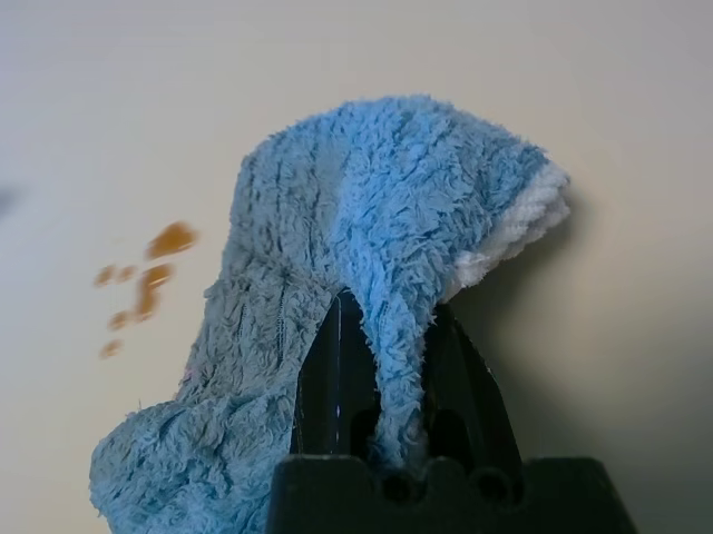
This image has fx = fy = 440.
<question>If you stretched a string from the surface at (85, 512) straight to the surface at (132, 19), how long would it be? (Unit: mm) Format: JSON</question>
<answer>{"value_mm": 363}</answer>
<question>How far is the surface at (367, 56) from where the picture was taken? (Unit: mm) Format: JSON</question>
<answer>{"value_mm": 216}</answer>
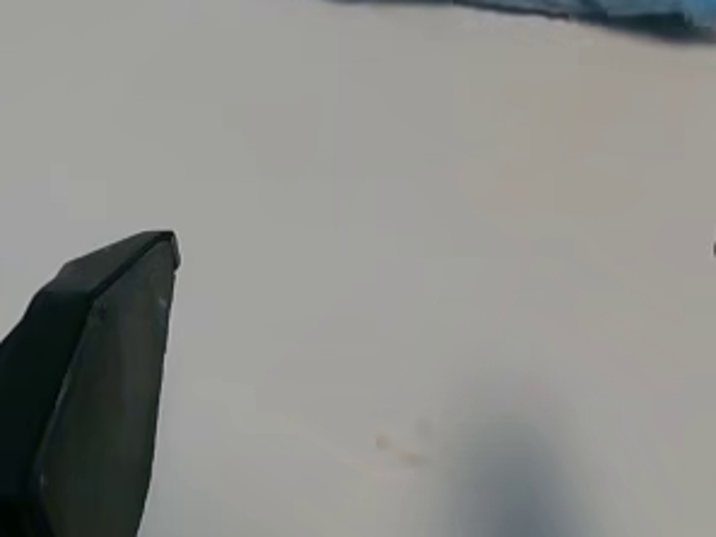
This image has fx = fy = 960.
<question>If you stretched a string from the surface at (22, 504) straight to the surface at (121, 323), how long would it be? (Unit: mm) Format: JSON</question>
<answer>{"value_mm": 30}</answer>
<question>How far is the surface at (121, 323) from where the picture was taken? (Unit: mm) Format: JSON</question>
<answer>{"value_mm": 104}</answer>
